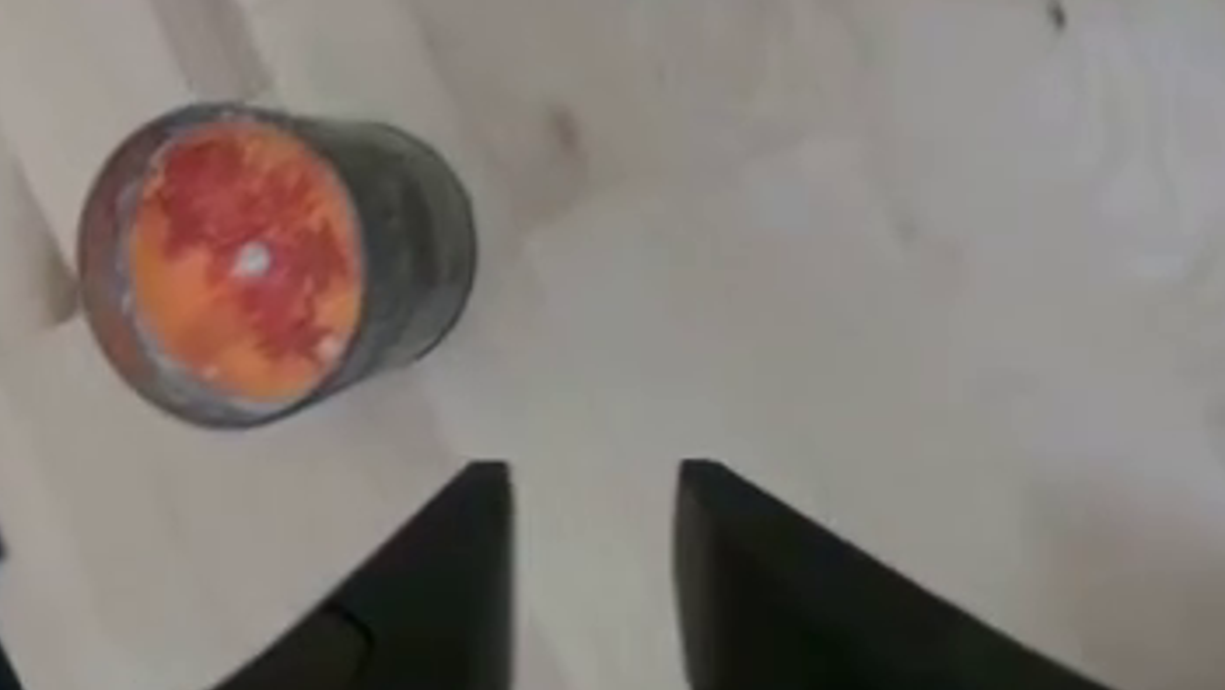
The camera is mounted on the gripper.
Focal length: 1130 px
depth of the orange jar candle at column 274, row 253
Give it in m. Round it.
About 0.27 m.
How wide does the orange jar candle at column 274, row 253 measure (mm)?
Probably around 70 mm.
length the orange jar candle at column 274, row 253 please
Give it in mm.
It comes to about 104 mm.
